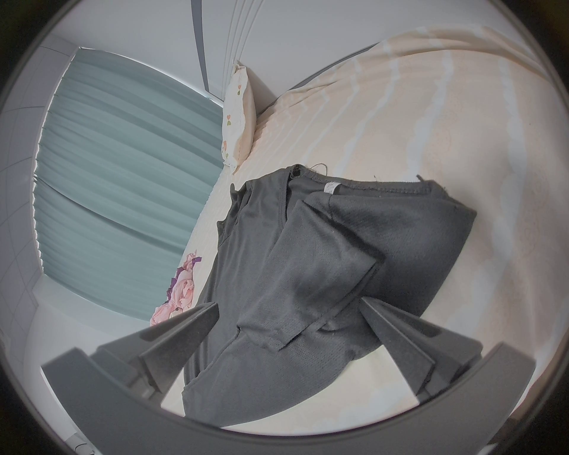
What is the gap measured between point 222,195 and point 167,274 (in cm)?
172.1

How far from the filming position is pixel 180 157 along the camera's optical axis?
1.221m

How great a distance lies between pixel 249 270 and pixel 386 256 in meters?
0.173

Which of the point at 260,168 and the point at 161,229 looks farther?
the point at 161,229

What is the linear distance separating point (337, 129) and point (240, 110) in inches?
18.50

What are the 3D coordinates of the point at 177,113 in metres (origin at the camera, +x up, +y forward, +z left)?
(1.048, 1.030, 0.975)

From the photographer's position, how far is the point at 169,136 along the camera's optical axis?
1.092 meters

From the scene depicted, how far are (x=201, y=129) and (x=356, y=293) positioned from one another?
1.697 m

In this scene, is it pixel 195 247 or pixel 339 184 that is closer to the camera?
pixel 339 184

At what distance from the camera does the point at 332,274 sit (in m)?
0.107

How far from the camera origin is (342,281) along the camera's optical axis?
10.0cm

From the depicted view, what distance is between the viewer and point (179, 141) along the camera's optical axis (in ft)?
3.788

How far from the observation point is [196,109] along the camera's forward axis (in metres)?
1.094

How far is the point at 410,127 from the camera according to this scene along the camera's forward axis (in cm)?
9.7

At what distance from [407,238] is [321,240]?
0.064m

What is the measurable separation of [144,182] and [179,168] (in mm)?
397

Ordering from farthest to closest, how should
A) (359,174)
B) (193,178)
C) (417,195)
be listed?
1. (193,178)
2. (359,174)
3. (417,195)

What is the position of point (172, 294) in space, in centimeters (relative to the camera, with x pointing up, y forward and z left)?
(-24.1, 44.9, 39.8)

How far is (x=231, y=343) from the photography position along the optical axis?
0.170m

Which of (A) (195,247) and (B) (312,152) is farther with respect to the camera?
(A) (195,247)

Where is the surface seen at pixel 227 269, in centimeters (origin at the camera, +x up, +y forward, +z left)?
(-7.6, 26.7, 10.4)

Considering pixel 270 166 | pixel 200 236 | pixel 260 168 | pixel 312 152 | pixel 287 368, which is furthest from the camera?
pixel 200 236

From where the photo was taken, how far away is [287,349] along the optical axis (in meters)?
0.109
